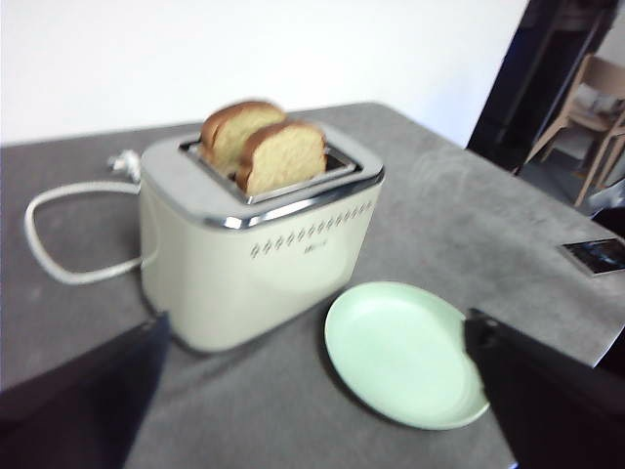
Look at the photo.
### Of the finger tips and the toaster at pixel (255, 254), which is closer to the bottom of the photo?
the finger tips

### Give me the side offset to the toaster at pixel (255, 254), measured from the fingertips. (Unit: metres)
0.057m left

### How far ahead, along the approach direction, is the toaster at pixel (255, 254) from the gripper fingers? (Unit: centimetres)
24.9cm

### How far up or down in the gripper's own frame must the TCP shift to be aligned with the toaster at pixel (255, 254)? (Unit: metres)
0.083m down

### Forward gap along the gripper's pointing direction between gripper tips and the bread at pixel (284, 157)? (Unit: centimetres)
31.2cm

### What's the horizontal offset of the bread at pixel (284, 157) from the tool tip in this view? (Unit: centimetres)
3.4cm left

